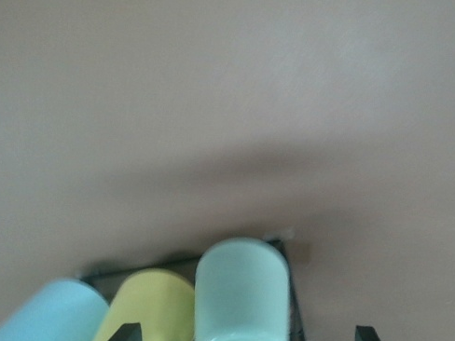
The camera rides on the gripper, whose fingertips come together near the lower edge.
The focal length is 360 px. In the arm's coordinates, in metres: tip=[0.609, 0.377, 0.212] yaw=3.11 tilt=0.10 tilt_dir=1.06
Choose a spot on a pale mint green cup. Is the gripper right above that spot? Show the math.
Pale mint green cup: pixel (242, 275)
Spot straight below the gripper: (265, 255)
Gap right in the picture ≈ -0.015 m
Gap up in the picture ≈ -0.006 m
Picture right, in the arm's axes = (cos(yaw), sin(yaw)) = (cos(3.11), sin(3.11)) = (-1.000, 0.032)
Picture up, in the arm's axes = (-sin(yaw), cos(yaw)) = (-0.032, -1.000)
Move = gap right × picture right + gap up × picture up = -0.015 × (-1.000, 0.032) + (-0.006) × (-0.032, -1.000) = (0.015, 0.006) m
Goal = tip + move = (0.609, 0.377) + (0.015, 0.006) = (0.624, 0.383) m
Distance to move = √(0.015² + 0.006²) = 0.016 m
Lined up (within 0.02 m)? 0.016 < 0.02, so yes
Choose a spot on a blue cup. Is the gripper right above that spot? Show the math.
Blue cup: pixel (46, 336)
Spot straight below the gripper: (265, 255)
Gap right in the picture ≈ -0.159 m
Gap up in the picture ≈ -0.055 m
Picture right, in the arm's axes = (cos(yaw), sin(yaw)) = (cos(3.11), sin(3.11)) = (-1.000, 0.032)
Picture up, in the arm's axes = (-sin(yaw), cos(yaw)) = (-0.032, -1.000)
Move = gap right × picture right + gap up × picture up = -0.159 × (-1.000, 0.032) + (-0.055) × (-0.032, -1.000) = (0.161, 0.050) m
Goal = tip + move = (0.609, 0.377) + (0.161, 0.050) = (0.770, 0.427) m
Distance to move = √(0.161² + 0.050²) = 0.169 m
Lined up (within 0.02 m)? 0.169 ≥ 0.02, so no
